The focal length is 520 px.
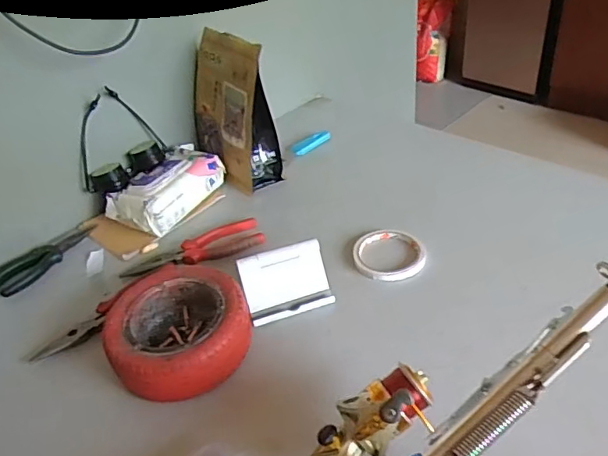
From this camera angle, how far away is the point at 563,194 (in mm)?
681

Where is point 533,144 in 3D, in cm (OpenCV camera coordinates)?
(73.3, -26.5, 163.7)

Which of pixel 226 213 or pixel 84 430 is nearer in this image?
pixel 84 430

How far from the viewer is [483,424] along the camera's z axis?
33.1cm

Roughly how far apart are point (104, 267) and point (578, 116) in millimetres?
1598

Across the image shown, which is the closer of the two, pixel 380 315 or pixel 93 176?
pixel 380 315

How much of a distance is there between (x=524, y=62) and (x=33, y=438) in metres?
1.75

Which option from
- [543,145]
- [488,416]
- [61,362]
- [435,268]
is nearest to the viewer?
[488,416]

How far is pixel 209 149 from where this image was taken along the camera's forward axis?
82.7cm

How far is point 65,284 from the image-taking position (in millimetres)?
650

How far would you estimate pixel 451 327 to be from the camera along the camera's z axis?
0.58 metres

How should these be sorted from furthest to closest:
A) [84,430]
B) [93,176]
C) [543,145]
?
[543,145], [93,176], [84,430]

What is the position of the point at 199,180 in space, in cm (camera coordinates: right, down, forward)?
(-14.9, -6.8, 74.7)

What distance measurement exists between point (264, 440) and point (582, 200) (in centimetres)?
49.0

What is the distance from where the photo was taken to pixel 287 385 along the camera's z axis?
0.54m

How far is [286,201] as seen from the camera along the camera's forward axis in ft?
2.56

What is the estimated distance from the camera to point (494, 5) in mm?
1686

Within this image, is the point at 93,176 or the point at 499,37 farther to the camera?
the point at 499,37

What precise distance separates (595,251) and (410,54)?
746 mm

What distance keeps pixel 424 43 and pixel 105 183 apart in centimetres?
148.2

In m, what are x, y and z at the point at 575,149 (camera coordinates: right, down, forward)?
(0.839, -0.242, 1.578)

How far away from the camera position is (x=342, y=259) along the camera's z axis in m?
0.65

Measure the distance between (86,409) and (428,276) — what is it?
40.8 cm
